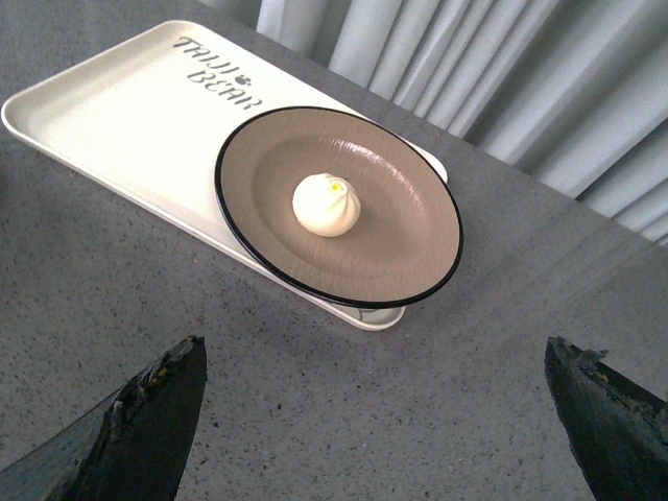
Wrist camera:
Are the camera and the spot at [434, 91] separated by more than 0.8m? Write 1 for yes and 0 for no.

0

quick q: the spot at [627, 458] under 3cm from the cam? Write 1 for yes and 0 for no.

0

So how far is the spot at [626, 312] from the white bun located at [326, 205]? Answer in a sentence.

Measured in 3D, the distance from the spot at [626, 312] to the white bun located at [326, 205] is 36.5cm.

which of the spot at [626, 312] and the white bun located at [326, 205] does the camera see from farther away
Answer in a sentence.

Comparing how far the spot at [626, 312] and the white bun located at [326, 205] are from the camera, the farther is the spot at [626, 312].

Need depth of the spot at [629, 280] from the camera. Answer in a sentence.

The spot at [629, 280] sits 48.9cm from the camera.

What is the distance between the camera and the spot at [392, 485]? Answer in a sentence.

The spot at [392, 485] is at a depth of 27.4cm.

